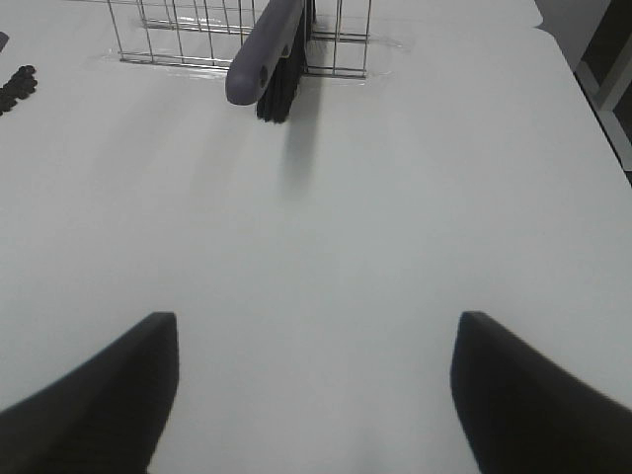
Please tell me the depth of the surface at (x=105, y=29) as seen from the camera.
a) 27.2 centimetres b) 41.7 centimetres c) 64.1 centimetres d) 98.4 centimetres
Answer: c
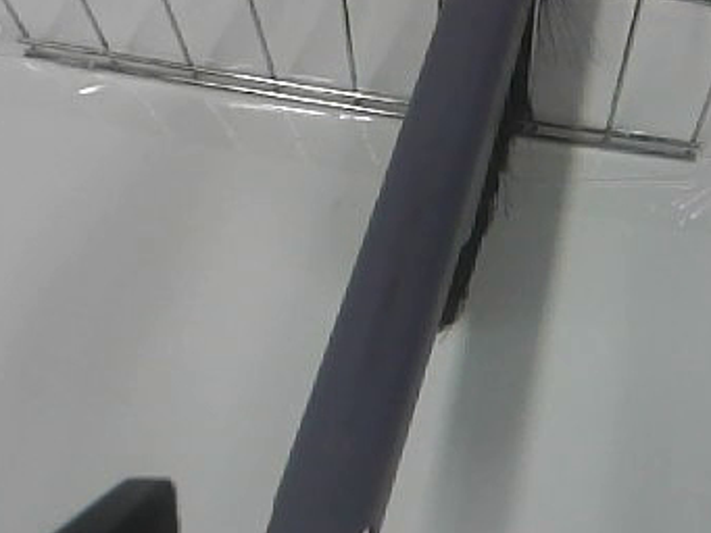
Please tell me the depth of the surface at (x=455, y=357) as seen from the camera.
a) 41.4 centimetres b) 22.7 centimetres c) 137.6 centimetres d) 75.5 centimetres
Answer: a
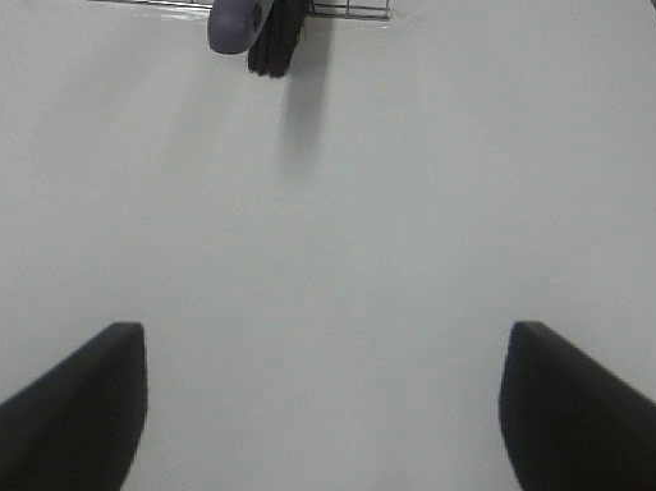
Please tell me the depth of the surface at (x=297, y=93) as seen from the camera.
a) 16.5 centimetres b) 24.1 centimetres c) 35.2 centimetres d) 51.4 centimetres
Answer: d
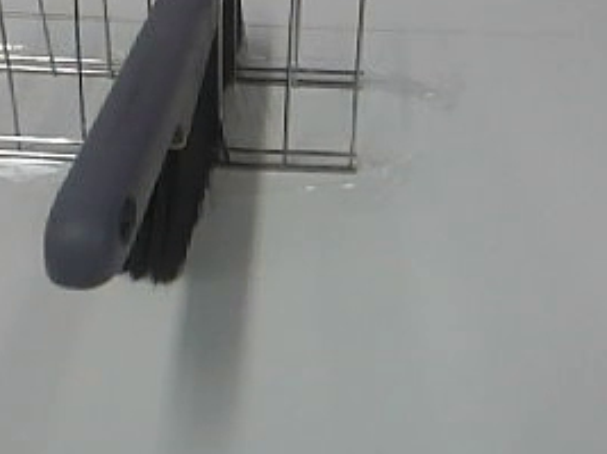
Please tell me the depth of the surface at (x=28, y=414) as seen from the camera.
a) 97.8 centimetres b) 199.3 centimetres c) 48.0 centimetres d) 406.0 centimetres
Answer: c
